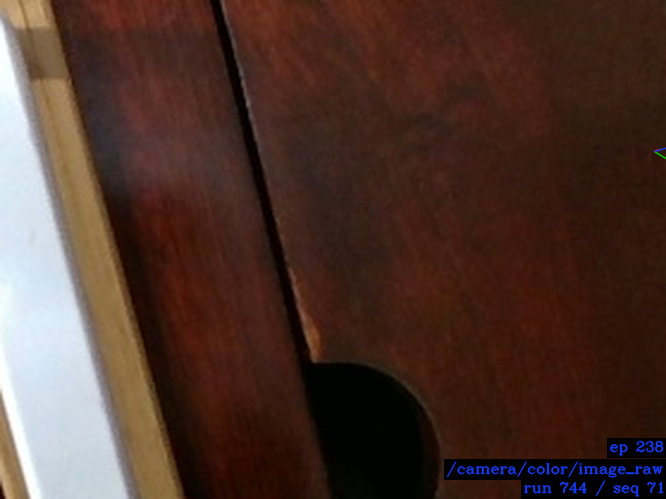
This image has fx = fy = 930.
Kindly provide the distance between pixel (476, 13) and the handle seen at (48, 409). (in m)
0.100
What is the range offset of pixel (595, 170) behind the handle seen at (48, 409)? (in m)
0.054
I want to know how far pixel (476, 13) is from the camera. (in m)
0.166
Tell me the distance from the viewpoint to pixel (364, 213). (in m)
0.164
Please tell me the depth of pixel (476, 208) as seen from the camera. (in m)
0.170
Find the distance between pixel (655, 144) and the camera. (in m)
0.177
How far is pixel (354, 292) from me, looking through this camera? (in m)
0.165
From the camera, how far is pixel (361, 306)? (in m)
0.165
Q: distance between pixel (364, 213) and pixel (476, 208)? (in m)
0.021
